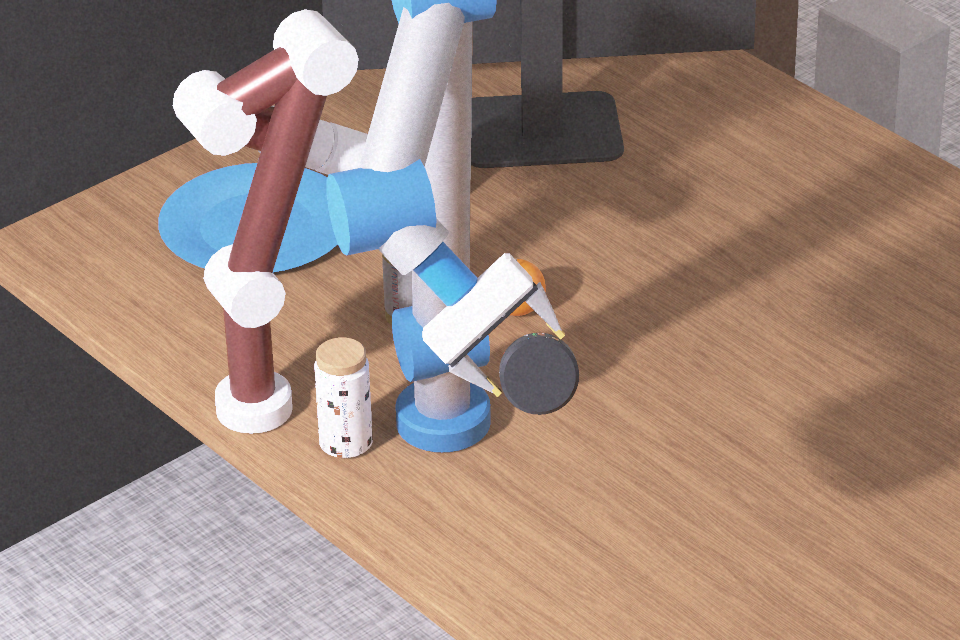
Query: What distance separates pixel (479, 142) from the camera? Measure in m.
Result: 4.16
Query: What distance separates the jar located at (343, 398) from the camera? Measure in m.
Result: 3.57
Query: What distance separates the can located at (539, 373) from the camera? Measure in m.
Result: 3.21
